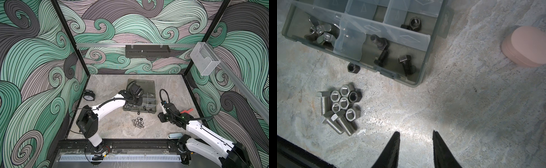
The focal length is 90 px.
How far are you from the silver screws seen at (x=334, y=124)? Measure from the fingertips. Tell me briefly.
7.4 inches in a straight line.
